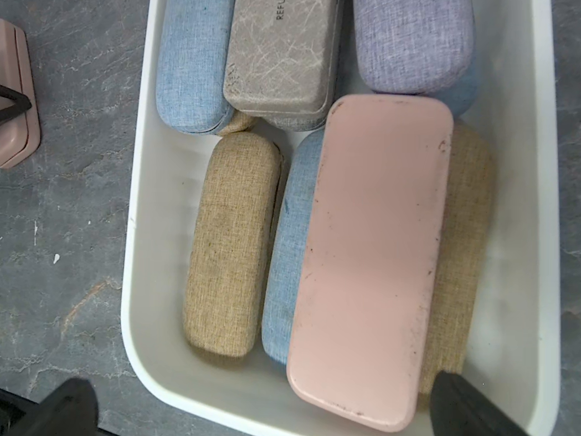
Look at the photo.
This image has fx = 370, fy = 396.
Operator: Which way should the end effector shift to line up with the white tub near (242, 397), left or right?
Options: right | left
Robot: left
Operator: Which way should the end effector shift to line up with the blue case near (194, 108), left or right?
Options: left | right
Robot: left
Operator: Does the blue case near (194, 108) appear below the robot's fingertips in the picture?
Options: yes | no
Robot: no
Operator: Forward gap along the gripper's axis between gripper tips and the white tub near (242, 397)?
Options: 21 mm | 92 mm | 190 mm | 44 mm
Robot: 92 mm
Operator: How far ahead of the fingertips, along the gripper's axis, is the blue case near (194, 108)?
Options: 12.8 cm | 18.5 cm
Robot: 18.5 cm
